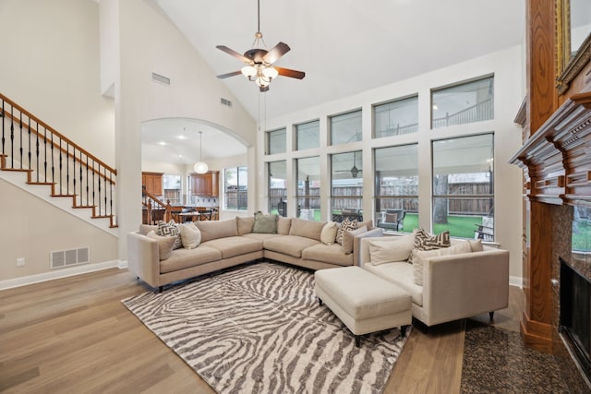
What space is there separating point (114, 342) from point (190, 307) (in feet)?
2.51

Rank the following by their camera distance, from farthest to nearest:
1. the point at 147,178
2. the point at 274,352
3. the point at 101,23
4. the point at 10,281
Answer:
the point at 147,178 > the point at 101,23 > the point at 10,281 > the point at 274,352

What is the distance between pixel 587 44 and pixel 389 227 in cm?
397

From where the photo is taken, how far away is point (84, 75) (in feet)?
17.5

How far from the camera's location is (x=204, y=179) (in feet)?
34.6

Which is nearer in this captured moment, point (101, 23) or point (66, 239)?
point (66, 239)

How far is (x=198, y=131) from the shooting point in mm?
8508

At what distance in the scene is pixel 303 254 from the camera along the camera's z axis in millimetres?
4145

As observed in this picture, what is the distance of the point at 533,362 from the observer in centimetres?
201

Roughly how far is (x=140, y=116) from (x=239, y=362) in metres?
4.71

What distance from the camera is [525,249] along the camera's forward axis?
249 centimetres

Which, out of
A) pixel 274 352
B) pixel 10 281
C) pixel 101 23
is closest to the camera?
pixel 274 352

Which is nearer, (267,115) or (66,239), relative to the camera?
(66,239)

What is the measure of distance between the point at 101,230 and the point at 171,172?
22.9 feet

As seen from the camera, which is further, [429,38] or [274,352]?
[429,38]

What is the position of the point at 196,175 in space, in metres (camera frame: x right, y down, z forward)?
(-4.20, -0.90, 10.85)

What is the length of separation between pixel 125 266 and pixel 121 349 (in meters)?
2.82

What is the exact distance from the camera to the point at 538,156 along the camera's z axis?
74.7 inches

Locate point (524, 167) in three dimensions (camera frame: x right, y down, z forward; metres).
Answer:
(2.05, -0.26, 2.30)

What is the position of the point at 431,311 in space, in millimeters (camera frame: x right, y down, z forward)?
(1209, 1016, 2279)

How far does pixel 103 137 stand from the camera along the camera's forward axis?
5.77 m

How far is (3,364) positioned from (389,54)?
19.2 feet

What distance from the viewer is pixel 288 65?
17.4 ft
